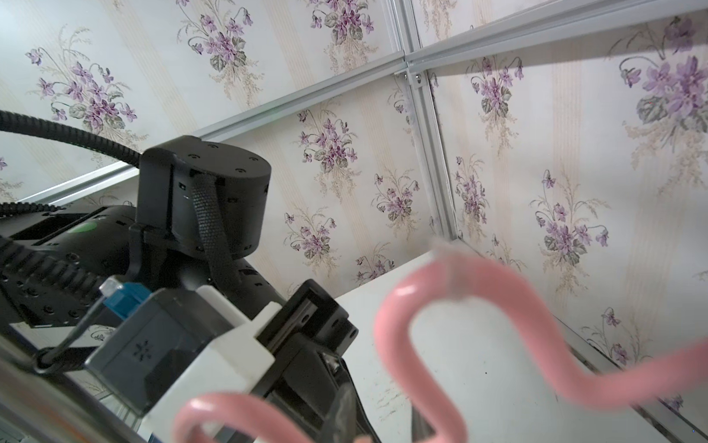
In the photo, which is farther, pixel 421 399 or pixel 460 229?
pixel 460 229

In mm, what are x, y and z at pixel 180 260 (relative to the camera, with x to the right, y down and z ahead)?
(-116, 25, 208)

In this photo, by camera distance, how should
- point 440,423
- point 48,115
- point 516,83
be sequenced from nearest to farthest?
1. point 440,423
2. point 516,83
3. point 48,115

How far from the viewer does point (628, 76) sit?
25.7cm

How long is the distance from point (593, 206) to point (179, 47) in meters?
0.673

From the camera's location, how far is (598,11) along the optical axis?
0.806 feet

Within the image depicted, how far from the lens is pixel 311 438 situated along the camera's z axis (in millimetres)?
156

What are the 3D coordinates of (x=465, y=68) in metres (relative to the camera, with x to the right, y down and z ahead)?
(0.185, -0.234, 0.472)

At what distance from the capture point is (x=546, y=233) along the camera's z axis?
0.425 meters

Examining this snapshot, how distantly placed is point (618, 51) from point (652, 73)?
37 millimetres

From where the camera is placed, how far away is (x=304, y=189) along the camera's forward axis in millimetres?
655

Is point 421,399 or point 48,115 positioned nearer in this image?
point 421,399

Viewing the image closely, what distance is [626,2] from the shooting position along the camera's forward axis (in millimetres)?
224

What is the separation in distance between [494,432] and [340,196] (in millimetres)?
494

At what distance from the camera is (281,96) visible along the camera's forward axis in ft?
1.918

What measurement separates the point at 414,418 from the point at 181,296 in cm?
8.6

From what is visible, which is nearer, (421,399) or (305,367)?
(421,399)

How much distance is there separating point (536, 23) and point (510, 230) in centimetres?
31.2

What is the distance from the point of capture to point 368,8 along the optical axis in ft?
1.838

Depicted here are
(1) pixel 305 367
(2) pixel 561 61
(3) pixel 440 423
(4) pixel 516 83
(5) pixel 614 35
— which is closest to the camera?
(3) pixel 440 423

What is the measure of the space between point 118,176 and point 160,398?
1.920 ft

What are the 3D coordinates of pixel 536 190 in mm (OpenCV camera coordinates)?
(277, -43, 417)

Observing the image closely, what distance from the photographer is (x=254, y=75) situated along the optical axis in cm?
56.6
